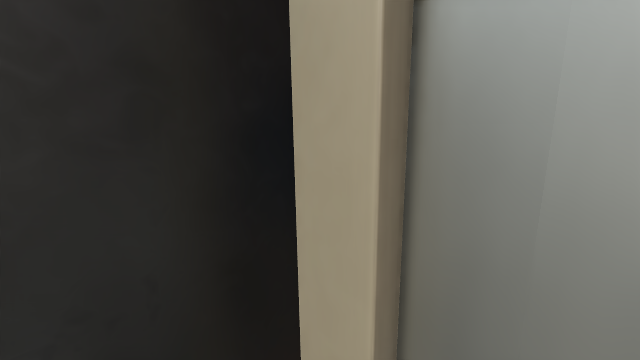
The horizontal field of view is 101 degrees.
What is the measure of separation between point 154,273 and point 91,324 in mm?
40

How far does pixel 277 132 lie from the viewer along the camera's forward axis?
0.787 ft

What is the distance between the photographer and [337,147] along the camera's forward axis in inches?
4.79

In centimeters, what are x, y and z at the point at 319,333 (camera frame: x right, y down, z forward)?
(0.0, 8.7, 15.2)

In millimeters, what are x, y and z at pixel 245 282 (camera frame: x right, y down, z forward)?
(-66, 90, 236)

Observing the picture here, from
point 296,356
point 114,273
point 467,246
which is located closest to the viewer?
point 467,246

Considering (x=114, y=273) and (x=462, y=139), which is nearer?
(x=462, y=139)

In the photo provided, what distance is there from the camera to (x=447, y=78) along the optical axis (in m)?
0.108

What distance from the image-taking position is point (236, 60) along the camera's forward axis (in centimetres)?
20.5

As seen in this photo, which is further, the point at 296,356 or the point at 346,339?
the point at 296,356

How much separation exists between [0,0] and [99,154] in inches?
3.03

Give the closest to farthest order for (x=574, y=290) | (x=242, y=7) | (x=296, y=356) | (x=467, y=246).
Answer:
(x=574, y=290)
(x=467, y=246)
(x=242, y=7)
(x=296, y=356)

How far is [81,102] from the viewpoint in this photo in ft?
0.479

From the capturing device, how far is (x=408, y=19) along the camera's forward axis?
11.0 cm

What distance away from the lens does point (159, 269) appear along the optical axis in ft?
0.607

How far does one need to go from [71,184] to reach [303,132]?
13.2 centimetres

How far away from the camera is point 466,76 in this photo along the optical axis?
103mm

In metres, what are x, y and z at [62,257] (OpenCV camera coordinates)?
(-0.143, 0.043, 0.149)

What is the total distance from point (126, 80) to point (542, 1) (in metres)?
0.200

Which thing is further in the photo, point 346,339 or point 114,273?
point 114,273

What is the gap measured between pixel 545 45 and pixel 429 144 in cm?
4.8

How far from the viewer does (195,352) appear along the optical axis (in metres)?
0.211
